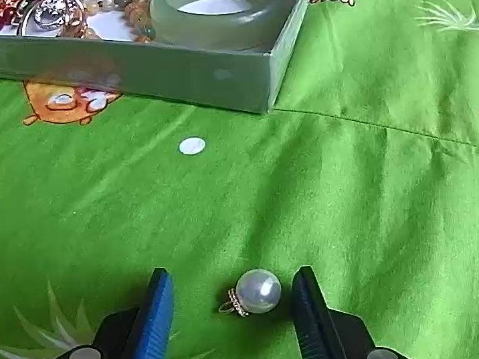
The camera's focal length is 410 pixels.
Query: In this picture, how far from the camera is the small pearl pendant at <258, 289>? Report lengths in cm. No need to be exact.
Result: 12
